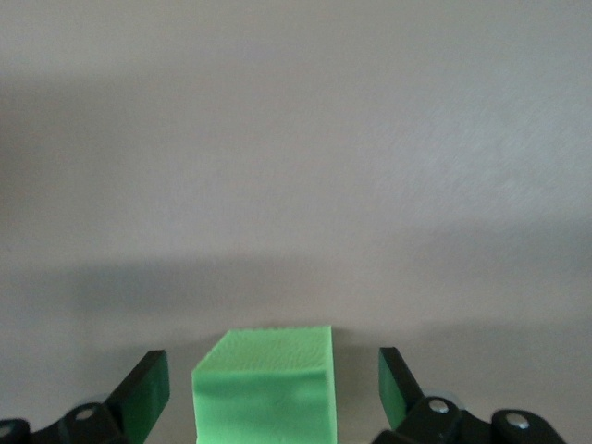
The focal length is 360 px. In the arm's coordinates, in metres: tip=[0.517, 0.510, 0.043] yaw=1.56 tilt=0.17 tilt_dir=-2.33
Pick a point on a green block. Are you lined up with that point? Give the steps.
Green block: pixel (263, 383)
Where the gripper would land: (274, 353)
Offset right in the picture ≈ 0.000 m
Offset up in the picture ≈ -0.004 m
Picture right, in the arm's axes = (cos(yaw), sin(yaw)) = (cos(1.56), sin(1.56)) = (0.011, 1.000)
Picture up, in the arm's axes = (-sin(yaw), cos(yaw)) = (-1.000, 0.011)
Move = offset right * picture right + offset up * picture up = 0.000 * (0.011, 1.000) + (-0.004) * (-1.000, 0.011) = (0.004, 0.000) m
Target = tip + move = (0.517, 0.510) + (0.004, 0.000) = (0.521, 0.510) m
Distance to move = sqrt(0.004^2 + 0.000^2) = 0.004 m
Lined up (within 0.02 m)? 0.004 < 0.02, so yes
